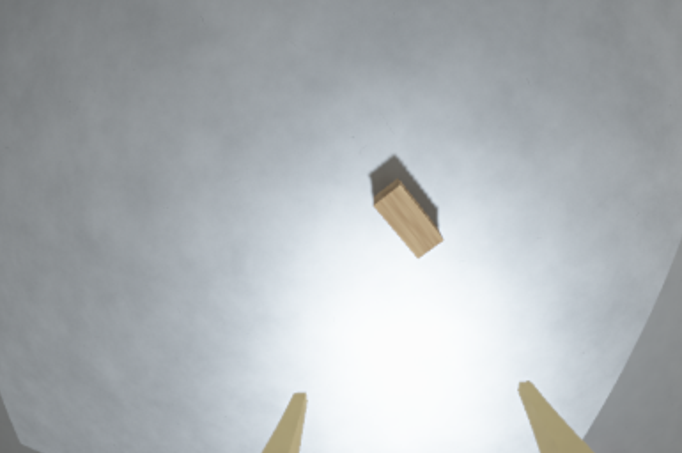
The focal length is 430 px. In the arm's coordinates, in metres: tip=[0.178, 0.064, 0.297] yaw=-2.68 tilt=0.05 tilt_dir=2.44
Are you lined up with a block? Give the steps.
Block: at (408, 218)
Going straight down, the gripper lands at: (388, 222)
Offset right in the picture ~ 0.016 m
Offset up in the picture ~ 0.002 m
Picture right, in the arm's axes = (cos(yaw), sin(yaw)) = (cos(-2.68), sin(-2.68)) = (-0.895, -0.445)
Picture up, in the arm's axes = (-sin(yaw), cos(yaw)) = (0.445, -0.895)
Move = offset right * picture right + offset up * picture up = 0.016 * (-0.895, -0.445) + 0.002 * (0.445, -0.895) = (-0.013, -0.009) m
Goal = tip + move = (0.178, 0.064) + (-0.013, -0.009) = (0.165, 0.055) m
Length of the move = sqrt((-0.013)**2 + (-0.009)**2) = 0.016 m
Lined up (within 0.02 m)? 0.016 < 0.02, so yes
